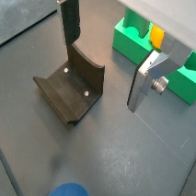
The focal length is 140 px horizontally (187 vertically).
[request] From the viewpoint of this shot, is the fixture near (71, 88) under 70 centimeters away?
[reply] Yes.
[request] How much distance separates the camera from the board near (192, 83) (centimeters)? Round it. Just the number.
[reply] 31
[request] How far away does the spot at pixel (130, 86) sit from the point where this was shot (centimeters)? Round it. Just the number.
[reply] 36
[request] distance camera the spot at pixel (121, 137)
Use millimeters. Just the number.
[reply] 303
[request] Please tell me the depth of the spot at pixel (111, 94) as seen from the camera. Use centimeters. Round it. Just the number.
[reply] 35
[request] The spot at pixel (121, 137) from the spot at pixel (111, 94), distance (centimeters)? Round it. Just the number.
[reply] 8
